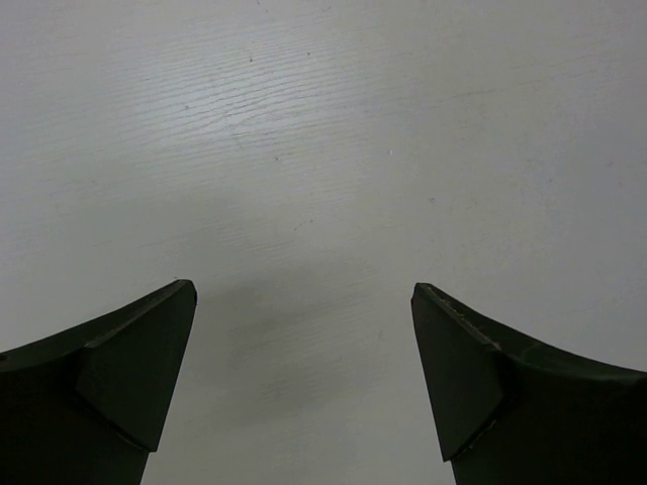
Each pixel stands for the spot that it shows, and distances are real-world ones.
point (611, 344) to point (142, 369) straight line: 0.438 meters
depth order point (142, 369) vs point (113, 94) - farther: point (113, 94)
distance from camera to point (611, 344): 0.382 meters
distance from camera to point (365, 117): 0.306 meters
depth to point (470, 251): 0.338 meters
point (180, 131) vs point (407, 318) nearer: point (180, 131)
